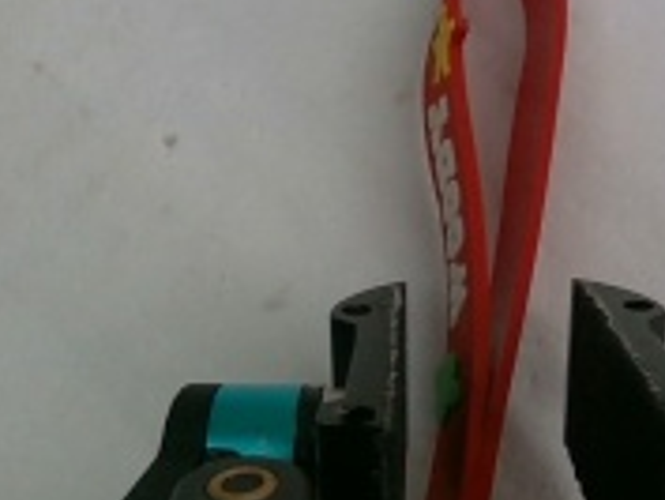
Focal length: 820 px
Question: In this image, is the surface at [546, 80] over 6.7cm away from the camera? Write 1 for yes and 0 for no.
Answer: 1

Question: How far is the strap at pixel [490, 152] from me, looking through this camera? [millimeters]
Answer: 125mm

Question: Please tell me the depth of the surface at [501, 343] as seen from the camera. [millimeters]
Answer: 98mm

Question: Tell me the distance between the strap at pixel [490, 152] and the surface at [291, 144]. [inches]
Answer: 1.2in

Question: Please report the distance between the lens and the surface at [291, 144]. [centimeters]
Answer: 12.9cm

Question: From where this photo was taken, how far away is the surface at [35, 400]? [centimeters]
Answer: 12.0cm

